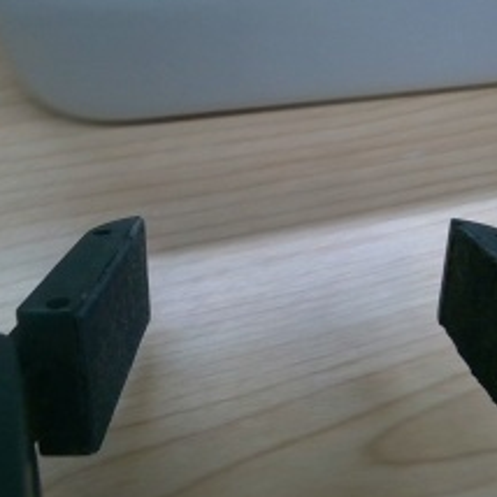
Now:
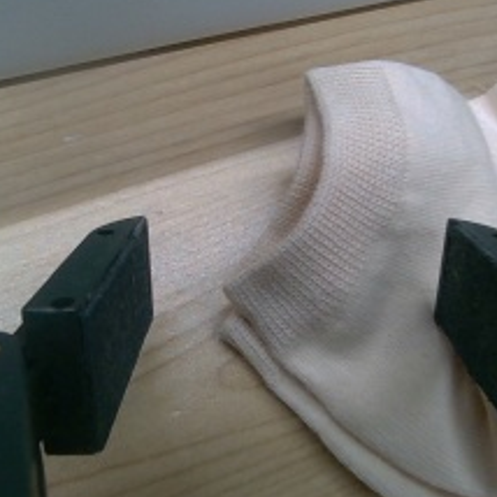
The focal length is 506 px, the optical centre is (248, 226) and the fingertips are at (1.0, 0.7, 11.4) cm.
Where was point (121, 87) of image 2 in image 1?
[444, 115]
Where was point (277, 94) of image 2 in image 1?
out of view
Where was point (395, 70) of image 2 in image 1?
out of view
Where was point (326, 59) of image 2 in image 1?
out of view
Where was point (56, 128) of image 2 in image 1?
[398, 145]
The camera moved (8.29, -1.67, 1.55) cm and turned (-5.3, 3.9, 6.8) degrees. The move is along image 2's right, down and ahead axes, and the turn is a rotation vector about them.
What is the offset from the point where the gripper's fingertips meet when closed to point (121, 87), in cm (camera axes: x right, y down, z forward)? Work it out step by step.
Match in image 1: (444, 115)
Lens distortion: small
Corrected for the turn = (444, 115) rotated by (5.3, -3.9, -6.8) degrees = (393, 47)
Disparity in x = 393 - 121 = 272 px
Pixels from centre = 393 - 248 = 145 px
Depth = (focal length * move right - pixels from centre * move ahead) / disparity = (506 * 8.29 - 145 * 1.55) / 272 = (4194.74 - 224.75) / 272 = 3969.99 / 272 = 14.6 cm
Right of the camera = (x - centre x) * depth / focal length = (121 - 248) * 14.6 / 506 = -3.7 cm
Down from the camera = (y - centre y) * depth / focal length = (87 - 226) * 14.6 / 506 = -4.0 cm
From the fingertips = (right, down, depth) - fingertips = (-3.7, -4.0, 14.6) - (1.0, 0.7, 11.4) = (-4.7, -4.7, 3.2) cm
Between the fingers? no
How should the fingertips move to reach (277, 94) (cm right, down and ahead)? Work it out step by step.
Match in image 1: out of view, so can't triangulate
Depth by eye: about 15.0 cm
Right of the camera = (x - centre x) * depth / focal length = (277 - 248) * 15.0 / 506 = 0.9 cm
Down from the camera = (y - centre y) * depth / focal length = (94 - 226) * 15.0 / 506 = -3.9 cm
From the fingertips = (right, down, depth) - fingertips = (0.9, -3.9, 15.0) - (1.0, 0.7, 11.4) = (-0.1, -4.6, 3.6) cm
Between the fingers? no
